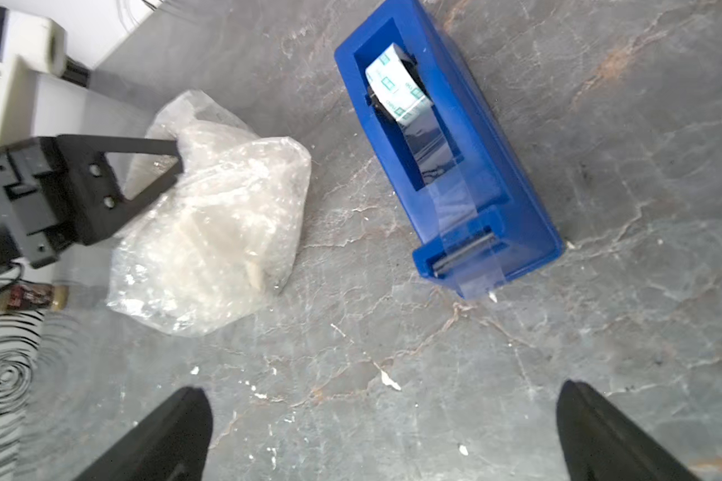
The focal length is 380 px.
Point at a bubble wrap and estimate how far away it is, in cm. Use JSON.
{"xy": [217, 180], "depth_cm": 22.8}
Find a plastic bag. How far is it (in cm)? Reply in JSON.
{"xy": [213, 237], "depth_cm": 24.9}
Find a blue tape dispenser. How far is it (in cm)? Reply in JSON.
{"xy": [444, 147], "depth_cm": 18.8}
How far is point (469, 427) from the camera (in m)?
0.203
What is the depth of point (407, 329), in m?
0.236
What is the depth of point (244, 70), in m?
0.415
